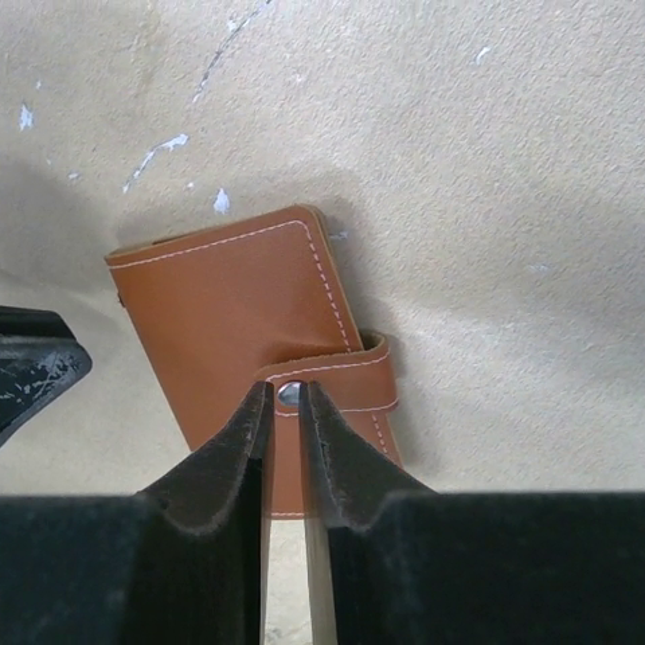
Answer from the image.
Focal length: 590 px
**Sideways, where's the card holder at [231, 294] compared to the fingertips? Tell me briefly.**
About 1.6 cm left.

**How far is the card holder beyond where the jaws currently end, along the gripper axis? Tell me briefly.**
3.4 cm in the pointing direction.

